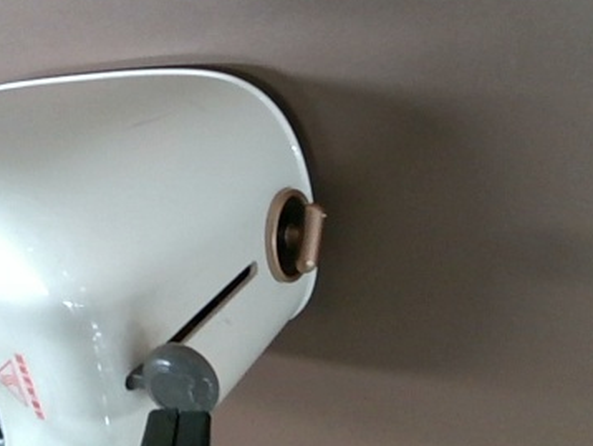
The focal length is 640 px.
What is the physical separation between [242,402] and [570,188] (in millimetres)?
224

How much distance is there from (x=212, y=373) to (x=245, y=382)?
205mm

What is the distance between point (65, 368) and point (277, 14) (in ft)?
0.58

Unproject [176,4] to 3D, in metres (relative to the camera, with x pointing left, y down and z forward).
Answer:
(0.057, -0.103, 0.295)

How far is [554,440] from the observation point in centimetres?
31.0

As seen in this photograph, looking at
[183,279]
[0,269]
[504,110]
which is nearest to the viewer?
[0,269]

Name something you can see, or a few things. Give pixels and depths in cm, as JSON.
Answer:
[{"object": "button", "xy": [178, 377], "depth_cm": 17.8}]

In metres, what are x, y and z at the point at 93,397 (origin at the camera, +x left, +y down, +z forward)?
(0.059, 0.051, 0.181)

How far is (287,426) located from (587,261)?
0.20 metres

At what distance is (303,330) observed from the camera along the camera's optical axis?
13.55 inches

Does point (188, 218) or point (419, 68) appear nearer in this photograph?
point (188, 218)

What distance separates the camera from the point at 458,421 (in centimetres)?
32.8

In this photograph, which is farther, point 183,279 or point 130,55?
point 130,55

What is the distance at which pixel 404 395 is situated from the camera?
13.17 inches

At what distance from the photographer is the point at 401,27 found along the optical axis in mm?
260

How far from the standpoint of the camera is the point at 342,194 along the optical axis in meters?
0.30

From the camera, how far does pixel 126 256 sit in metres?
0.19

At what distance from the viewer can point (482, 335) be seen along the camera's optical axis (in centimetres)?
30.2
